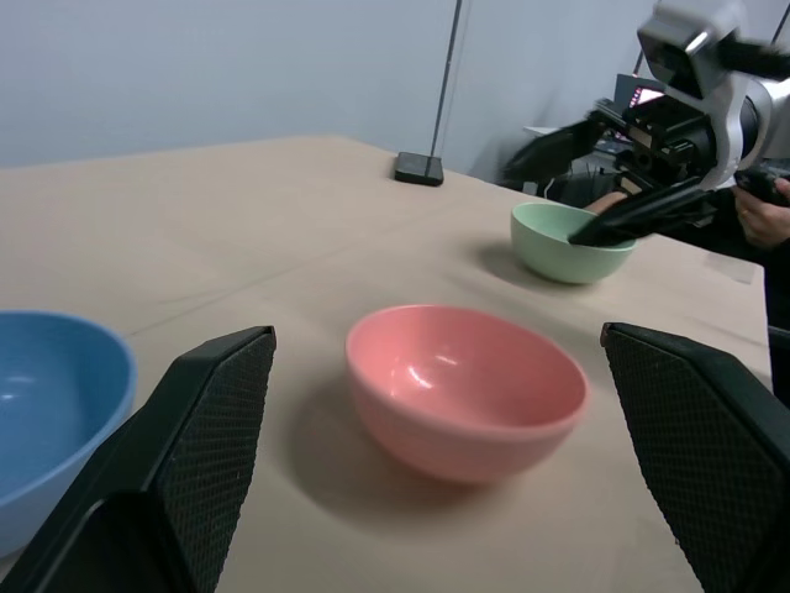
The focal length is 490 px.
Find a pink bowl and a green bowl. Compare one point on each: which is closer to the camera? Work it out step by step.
Pink bowl: pixel (468, 387), depth ≈ 30.8 cm
Green bowl: pixel (557, 257), depth ≈ 47.0 cm
Depths: 30.8 < 47.0
Closer: pink bowl
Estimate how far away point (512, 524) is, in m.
0.236
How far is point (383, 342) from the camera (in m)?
0.297
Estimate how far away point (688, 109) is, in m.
0.274
